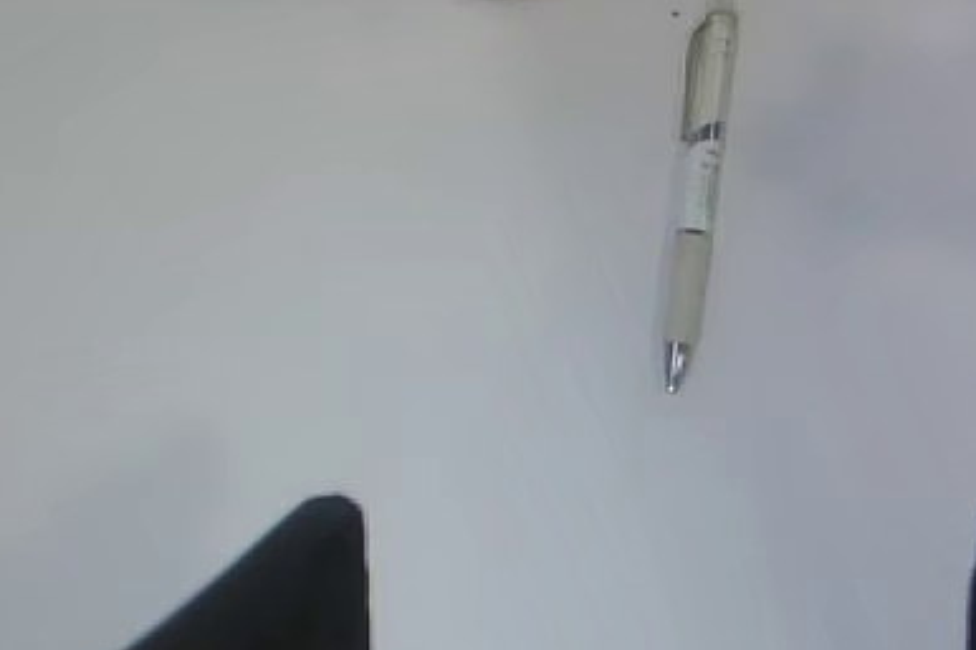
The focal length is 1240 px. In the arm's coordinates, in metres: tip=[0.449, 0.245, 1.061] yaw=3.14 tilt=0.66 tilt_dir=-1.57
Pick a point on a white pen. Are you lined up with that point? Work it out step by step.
White pen: pixel (696, 183)
Going straight down, the gripper lands at: (662, 613)
Offset right in the picture ≈ 0.012 m
Offset up in the picture ≈ 0.140 m
Picture right, in the arm's axes = (cos(yaw), sin(yaw)) = (cos(3.14), sin(3.14)) = (-1.000, 0.002)
Picture up, in the arm's axes = (-sin(yaw), cos(yaw)) = (-0.002, -1.000)
Move = offset right * picture right + offset up * picture up = 0.012 * (-1.000, 0.002) + 0.140 * (-0.002, -1.000) = (-0.012, -0.140) m
New position = tip + move = (0.449, 0.245) + (-0.012, -0.140) = (0.437, 0.105) m
Length of the move = sqrt((-0.012)^2 + (-0.140)^2) = 0.141 m
Lined up (within 0.02 m)? 0.141 >= 0.02, so no
